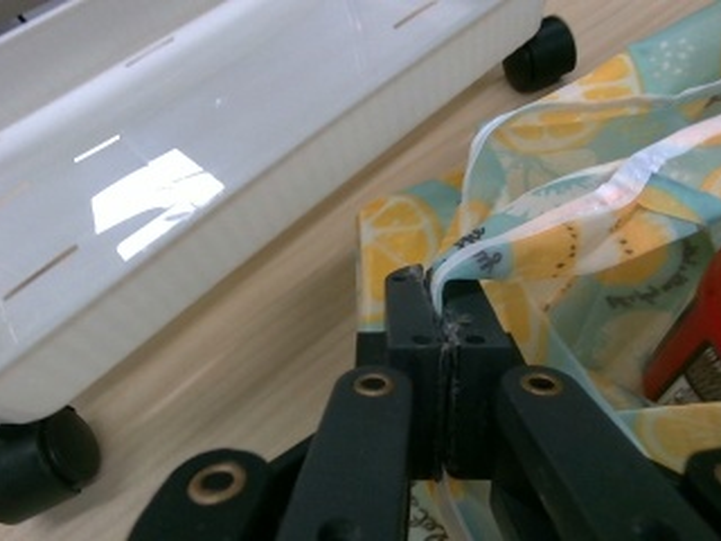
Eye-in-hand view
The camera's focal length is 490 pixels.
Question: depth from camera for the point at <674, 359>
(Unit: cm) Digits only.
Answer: 13.0

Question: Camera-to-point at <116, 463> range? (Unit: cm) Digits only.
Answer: 20.5

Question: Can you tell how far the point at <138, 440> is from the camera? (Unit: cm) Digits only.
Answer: 20.9

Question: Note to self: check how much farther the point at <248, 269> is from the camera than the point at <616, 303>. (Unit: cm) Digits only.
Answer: 8.1

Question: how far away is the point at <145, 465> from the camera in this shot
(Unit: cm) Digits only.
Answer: 20.3

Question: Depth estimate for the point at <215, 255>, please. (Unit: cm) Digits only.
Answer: 17.9

